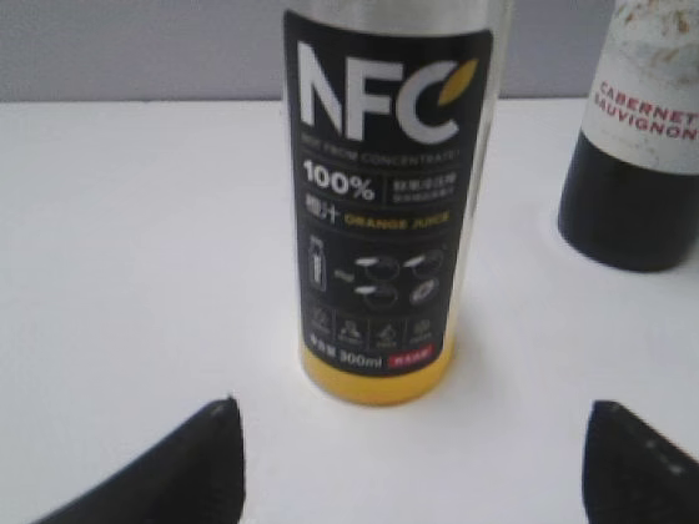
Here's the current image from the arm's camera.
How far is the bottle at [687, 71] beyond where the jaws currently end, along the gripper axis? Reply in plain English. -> The axial distance from the jaws to the bottle at [687, 71] is 11.0 centimetres.
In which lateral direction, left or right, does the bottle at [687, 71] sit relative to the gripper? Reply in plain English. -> With respect to the fingers, the bottle at [687, 71] is located on the right.
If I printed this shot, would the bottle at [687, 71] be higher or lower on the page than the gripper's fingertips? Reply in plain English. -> In the shot, the bottle at [687, 71] appears higher than the gripper's fingertips.
